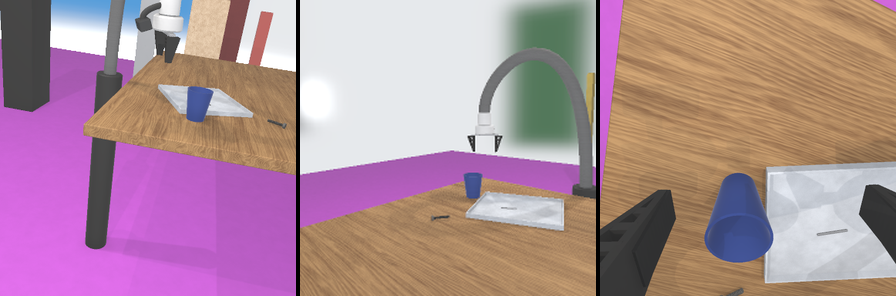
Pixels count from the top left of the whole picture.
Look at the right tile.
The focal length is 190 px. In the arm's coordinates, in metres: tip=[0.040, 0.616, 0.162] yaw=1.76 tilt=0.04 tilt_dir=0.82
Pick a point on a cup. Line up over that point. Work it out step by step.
Cup: pixel (738, 229)
Where the gripper would land: (747, 111)
Error right in the picture ≈ -0.014 m
Error up in the picture ≈ -0.133 m
Picture right, in the arm's axes = (cos(yaw), sin(yaw)) = (cos(1.76), sin(1.76)) = (-0.188, 0.982)
Picture up, in the arm's axes = (-sin(yaw), cos(yaw)) = (-0.982, -0.188)
Move = error right × picture right + error up × picture up = -0.014 × (-0.188, 0.982) + (-0.133) × (-0.982, -0.188) = (0.133, 0.011) m
Goal = tip + move = (0.040, 0.616) + (0.133, 0.011) = (0.173, 0.627) m
Distance to move = √(0.133² + 0.011²) = 0.133 m
Lined up before moving (within 0.02 m)? 0.133 ≥ 0.02, so no
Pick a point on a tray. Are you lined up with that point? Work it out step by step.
Tray: pixel (824, 212)
Where the gripper would land: (747, 111)
Error right in the picture ≈ 0.111 m
Error up in the picture ≈ -0.154 m
Picture right, in the arm's axes = (cos(yaw), sin(yaw)) = (cos(1.76), sin(1.76)) = (-0.188, 0.982)
Picture up, in the arm's axes = (-sin(yaw), cos(yaw)) = (-0.982, -0.188)
Move = error right × picture right + error up × picture up = 0.111 × (-0.188, 0.982) + (-0.154) × (-0.982, -0.188) = (0.130, 0.138) m
Goal = tip + move = (0.040, 0.616) + (0.130, 0.138) = (0.170, 0.754) m
Distance to move = √(0.130² + 0.138²) = 0.190 m
Lined up (within 0.02 m)? 0.190 ≥ 0.02, so no
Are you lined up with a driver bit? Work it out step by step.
Driver bit: pixel (832, 232)
Where the gripper would land: (747, 111)
Error right in the picture ≈ 0.127 m
Error up in the picture ≈ -0.191 m
Picture right, in the arm's axes = (cos(yaw), sin(yaw)) = (cos(1.76), sin(1.76)) = (-0.188, 0.982)
Picture up, in the arm's axes = (-sin(yaw), cos(yaw)) = (-0.982, -0.188)
Move = error right × picture right + error up × picture up = 0.127 × (-0.188, 0.982) + (-0.191) × (-0.982, -0.188) = (0.164, 0.161) m
Goal = tip + move = (0.040, 0.616) + (0.164, 0.161) = (0.204, 0.777) m
Distance to move = √(0.164² + 0.161²) = 0.230 m
Lined up (within 0.02 m)? 0.230 ≥ 0.02, so no
